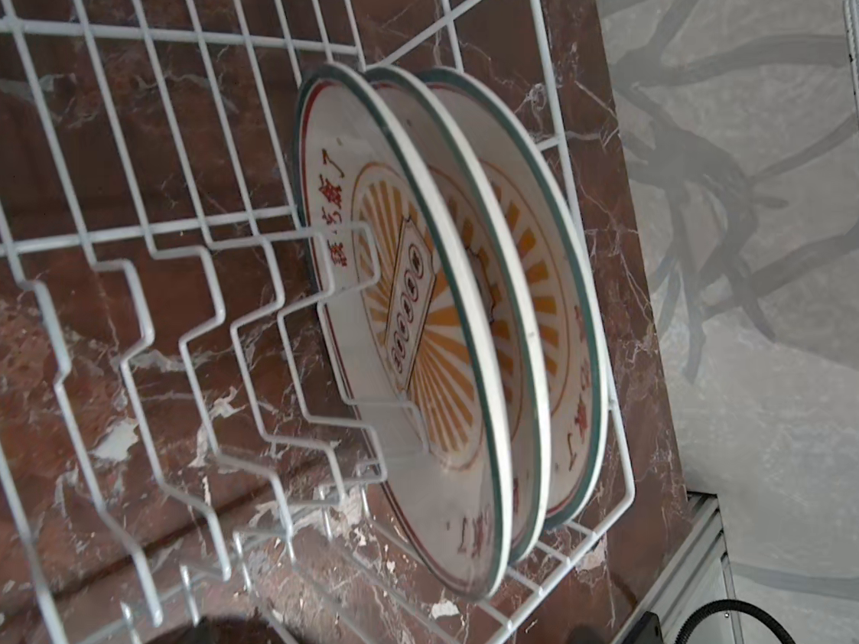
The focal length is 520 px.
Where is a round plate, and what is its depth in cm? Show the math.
Position in the image: (490, 277)
Edge pixels: (416, 79), (545, 510)
Size in the image = √((545 − 416)² + (510 − 79)²) = 450 px
Physical size ≈ 13.3 cm
Distance = focal length × physical size / size in the image = 520 × 13.3 / 450 = 15.4 cm
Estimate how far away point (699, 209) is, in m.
0.601
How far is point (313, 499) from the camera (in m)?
0.299
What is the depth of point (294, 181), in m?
0.275
